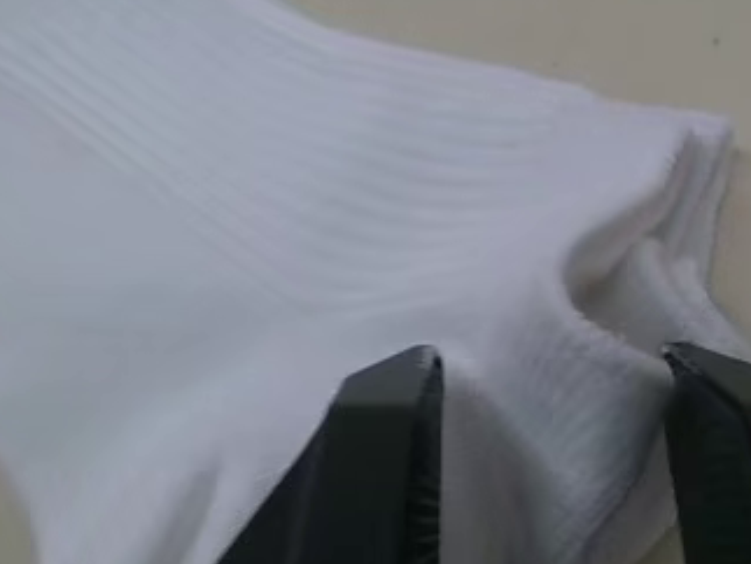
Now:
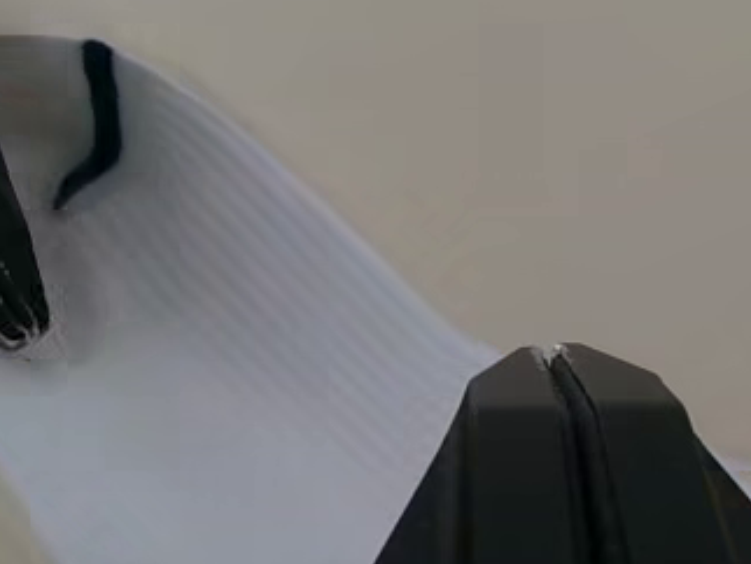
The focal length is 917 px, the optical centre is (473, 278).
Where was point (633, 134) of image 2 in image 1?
out of view
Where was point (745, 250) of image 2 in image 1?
out of view
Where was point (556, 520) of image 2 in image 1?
on the gripper
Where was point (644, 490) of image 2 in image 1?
on the gripper
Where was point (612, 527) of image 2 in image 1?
on the gripper
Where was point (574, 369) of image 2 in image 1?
on the gripper
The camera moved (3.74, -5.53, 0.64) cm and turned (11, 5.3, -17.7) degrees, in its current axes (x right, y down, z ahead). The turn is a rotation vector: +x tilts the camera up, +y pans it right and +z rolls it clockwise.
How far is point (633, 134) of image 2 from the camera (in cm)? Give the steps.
In image 1: out of view, so can't triangulate
Depth ≈ 22.4 cm
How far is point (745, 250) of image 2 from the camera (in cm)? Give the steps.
In image 1: out of view, so can't triangulate
Depth ≈ 20.0 cm
